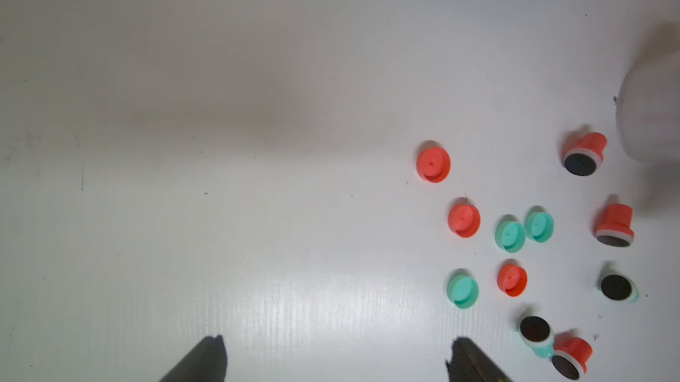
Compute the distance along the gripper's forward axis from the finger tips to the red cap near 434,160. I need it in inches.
6.0 inches.
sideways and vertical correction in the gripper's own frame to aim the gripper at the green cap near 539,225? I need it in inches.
7.4 inches right / 2.3 inches down.
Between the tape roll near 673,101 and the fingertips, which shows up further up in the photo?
The tape roll near 673,101.
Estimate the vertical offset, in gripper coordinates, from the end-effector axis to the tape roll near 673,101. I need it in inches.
1.7 inches up.
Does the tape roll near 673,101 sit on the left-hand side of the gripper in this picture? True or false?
False.
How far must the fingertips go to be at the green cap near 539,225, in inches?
10.0 inches.
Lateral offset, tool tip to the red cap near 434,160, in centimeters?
7.8 centimeters right.
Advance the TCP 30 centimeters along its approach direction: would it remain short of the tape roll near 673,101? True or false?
False.
